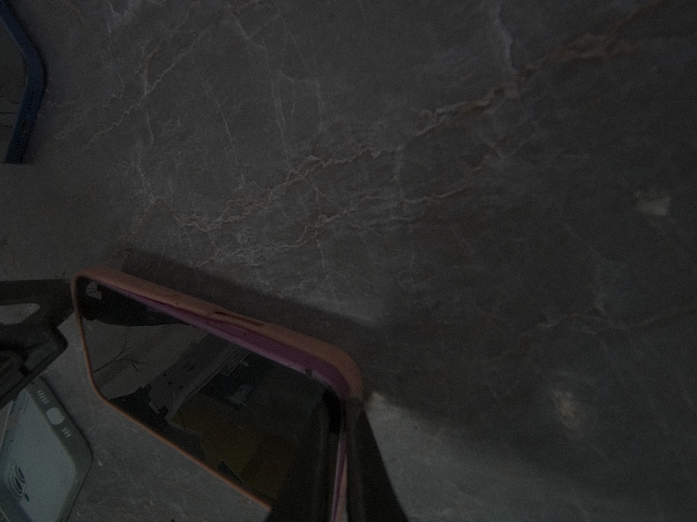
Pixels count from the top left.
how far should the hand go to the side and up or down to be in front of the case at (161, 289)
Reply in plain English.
Relative to where the gripper currently aims, the case at (161, 289) lies 3.0 inches left and 0.6 inches up.
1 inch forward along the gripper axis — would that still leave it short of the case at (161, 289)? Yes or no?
yes
